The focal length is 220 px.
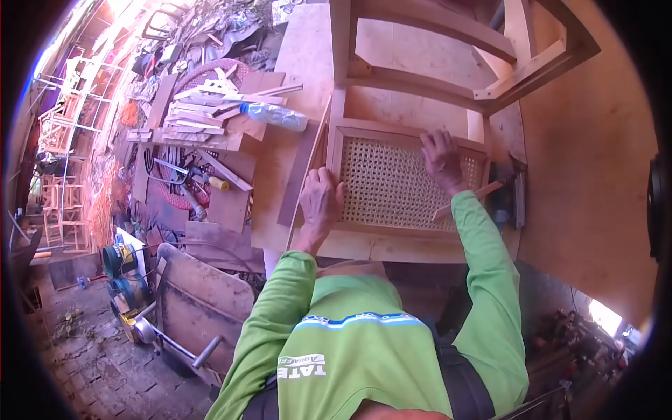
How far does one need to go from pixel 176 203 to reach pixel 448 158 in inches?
34.86

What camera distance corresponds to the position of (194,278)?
1.19m

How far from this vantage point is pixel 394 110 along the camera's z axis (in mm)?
595

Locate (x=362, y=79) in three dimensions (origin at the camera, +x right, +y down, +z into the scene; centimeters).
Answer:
(6.5, -32.6, 46.7)

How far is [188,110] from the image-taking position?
57.2 cm

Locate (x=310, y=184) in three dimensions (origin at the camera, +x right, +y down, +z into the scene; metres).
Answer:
(-0.059, -0.056, 0.493)

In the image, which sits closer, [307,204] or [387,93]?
[307,204]

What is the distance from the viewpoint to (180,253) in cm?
121.0

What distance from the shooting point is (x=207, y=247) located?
1.21m

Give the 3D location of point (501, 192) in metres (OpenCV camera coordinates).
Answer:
(0.547, -0.056, 0.558)

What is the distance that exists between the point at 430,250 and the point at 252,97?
713 mm

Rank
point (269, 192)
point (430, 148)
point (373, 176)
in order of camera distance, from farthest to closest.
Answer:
point (269, 192) → point (373, 176) → point (430, 148)

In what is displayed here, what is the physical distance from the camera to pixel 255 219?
62.3cm

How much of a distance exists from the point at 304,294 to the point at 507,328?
0.37 m

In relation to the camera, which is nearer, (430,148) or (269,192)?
(430,148)

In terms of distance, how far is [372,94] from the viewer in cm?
60.7

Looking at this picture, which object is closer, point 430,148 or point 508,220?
point 430,148

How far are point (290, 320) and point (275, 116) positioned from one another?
498mm

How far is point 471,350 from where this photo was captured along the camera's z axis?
0.675 ft

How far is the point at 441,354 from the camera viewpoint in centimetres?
22.2

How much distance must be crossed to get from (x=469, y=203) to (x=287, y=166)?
1.593 feet

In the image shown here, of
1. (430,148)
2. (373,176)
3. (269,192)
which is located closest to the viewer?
(430,148)

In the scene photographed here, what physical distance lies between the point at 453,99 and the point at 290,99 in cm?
48.9
